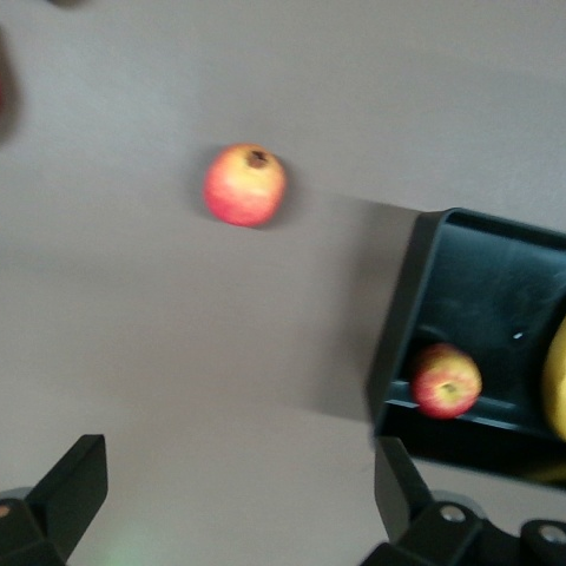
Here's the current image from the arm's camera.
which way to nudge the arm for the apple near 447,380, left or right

Pretty sure it's right.

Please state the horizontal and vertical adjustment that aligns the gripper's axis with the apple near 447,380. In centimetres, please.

It's 18.9 cm right and 5.6 cm down in the gripper's frame.

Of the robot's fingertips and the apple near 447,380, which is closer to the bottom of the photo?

The robot's fingertips are nearer the bottom of the photo than the apple near 447,380.

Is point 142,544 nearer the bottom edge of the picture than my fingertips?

Yes.

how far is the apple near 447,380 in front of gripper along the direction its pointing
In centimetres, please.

29.0 cm forward.

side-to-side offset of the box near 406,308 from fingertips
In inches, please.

Maybe 5.5 in right.

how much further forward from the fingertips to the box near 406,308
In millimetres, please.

Approximately 269 mm.

